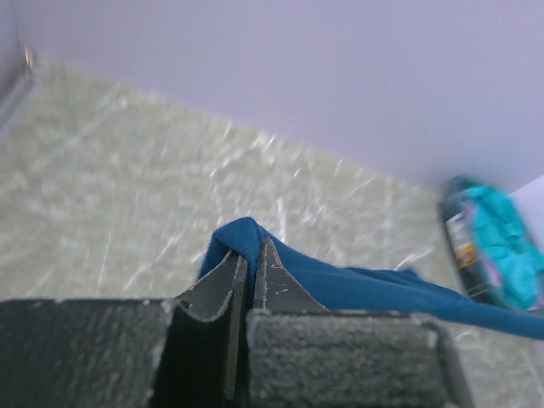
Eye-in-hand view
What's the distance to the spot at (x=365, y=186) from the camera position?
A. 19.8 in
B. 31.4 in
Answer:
B
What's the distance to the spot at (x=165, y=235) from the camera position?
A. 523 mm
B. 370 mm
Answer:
A
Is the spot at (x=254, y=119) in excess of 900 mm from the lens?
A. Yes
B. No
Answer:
B
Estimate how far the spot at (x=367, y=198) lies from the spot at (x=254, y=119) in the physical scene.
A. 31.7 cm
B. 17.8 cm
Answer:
A
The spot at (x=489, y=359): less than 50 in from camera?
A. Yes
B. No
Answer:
A
